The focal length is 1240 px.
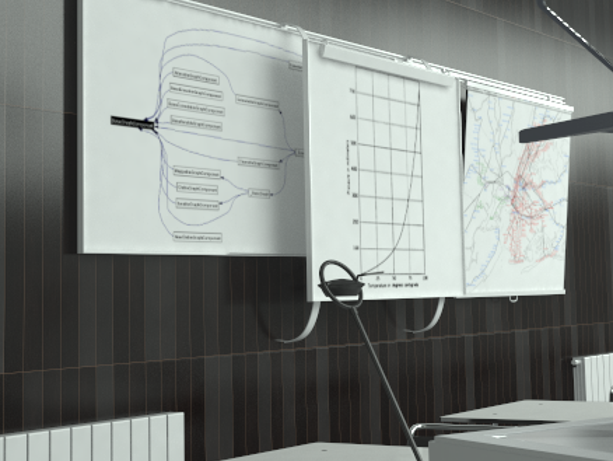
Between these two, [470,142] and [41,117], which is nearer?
[41,117]

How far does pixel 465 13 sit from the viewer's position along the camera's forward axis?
6606 mm

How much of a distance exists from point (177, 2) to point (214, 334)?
4.22 feet

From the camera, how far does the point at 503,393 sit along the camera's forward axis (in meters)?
6.67

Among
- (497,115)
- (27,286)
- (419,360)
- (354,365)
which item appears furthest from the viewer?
(497,115)

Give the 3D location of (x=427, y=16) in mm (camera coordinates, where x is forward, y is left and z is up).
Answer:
(6306, -617, 1097)

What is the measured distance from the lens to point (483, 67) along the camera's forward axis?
671cm

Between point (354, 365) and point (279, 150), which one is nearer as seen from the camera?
point (279, 150)

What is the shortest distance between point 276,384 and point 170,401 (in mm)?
606

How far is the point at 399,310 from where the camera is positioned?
5.94 meters

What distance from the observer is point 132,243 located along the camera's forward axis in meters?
4.57

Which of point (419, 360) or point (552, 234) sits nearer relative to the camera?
point (419, 360)

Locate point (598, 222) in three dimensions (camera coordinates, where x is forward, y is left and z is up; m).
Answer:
(7.73, -1.85, 0.05)

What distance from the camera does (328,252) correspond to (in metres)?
5.16

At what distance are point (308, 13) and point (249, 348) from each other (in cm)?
152

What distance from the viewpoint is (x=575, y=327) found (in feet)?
24.3

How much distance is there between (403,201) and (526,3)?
7.05 feet

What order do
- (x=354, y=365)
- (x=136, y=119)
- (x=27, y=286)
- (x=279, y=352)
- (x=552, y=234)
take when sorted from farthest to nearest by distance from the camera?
1. (x=552, y=234)
2. (x=354, y=365)
3. (x=279, y=352)
4. (x=136, y=119)
5. (x=27, y=286)

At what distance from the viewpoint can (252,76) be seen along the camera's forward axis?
16.9 ft

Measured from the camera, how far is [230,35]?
16.6 feet

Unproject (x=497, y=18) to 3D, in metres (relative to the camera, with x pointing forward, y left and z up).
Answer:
(6.88, -1.07, 1.19)

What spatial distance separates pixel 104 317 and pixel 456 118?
7.40 ft

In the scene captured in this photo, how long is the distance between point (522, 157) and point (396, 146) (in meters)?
1.35
